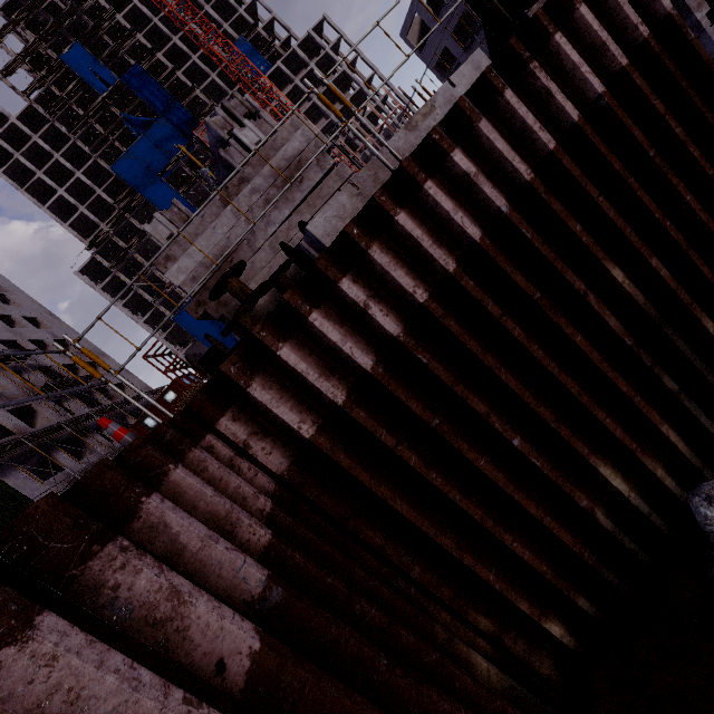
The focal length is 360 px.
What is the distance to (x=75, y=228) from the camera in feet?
201

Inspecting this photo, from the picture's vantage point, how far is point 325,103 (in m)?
4.04

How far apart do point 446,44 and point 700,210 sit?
41.0 meters

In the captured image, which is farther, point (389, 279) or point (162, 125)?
point (162, 125)

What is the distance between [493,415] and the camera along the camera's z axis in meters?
4.34

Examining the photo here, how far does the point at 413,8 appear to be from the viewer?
1330 inches

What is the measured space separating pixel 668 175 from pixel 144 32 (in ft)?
283

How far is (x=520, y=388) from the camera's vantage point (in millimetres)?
4395

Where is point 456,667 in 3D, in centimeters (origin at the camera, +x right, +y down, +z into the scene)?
(88, 275, 316)

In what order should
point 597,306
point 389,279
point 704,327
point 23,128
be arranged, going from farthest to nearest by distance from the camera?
point 23,128, point 704,327, point 597,306, point 389,279

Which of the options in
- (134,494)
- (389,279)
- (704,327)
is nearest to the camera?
(134,494)

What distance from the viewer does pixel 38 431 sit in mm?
23891

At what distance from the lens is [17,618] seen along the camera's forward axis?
1146 millimetres

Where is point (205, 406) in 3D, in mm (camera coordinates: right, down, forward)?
(-1578, 518, 3727)

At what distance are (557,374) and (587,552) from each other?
2.41 metres

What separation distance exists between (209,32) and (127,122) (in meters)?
21.4

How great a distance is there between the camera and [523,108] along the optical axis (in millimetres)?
4246

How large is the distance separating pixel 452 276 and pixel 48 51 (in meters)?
88.1

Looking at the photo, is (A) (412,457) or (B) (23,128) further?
(B) (23,128)

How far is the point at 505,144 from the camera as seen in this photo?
422cm

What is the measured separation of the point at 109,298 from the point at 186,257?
206 ft

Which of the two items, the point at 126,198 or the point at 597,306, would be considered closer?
the point at 597,306

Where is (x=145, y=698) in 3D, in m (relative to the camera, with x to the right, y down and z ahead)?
(-0.72, 1.16, 1.21)
